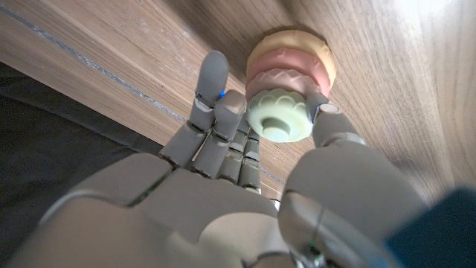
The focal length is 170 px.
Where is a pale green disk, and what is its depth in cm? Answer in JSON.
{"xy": [280, 118], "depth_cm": 13.3}
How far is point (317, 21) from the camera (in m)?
0.139
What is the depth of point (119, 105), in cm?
39.2
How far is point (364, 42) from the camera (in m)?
0.142
